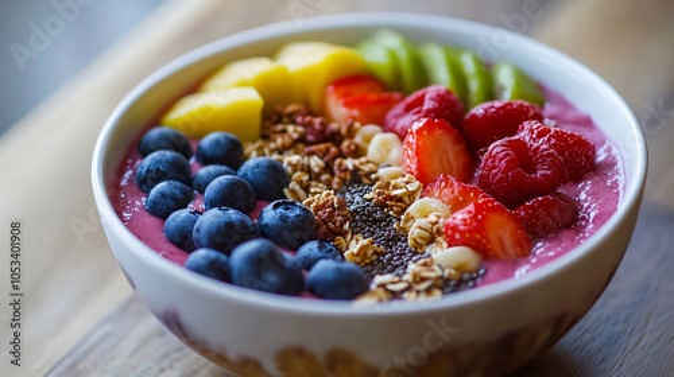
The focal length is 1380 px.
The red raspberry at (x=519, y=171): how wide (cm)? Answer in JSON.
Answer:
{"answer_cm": 2.3}
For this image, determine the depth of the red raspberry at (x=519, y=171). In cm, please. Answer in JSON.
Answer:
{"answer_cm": 35.6}
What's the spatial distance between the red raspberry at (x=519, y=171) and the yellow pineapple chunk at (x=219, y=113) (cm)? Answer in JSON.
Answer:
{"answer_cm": 9.1}
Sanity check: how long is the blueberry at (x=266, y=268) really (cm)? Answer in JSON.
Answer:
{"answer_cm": 1.8}
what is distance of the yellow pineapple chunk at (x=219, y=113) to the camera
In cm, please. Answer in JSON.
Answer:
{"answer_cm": 39.5}
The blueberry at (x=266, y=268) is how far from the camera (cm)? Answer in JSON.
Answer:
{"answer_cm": 32.1}
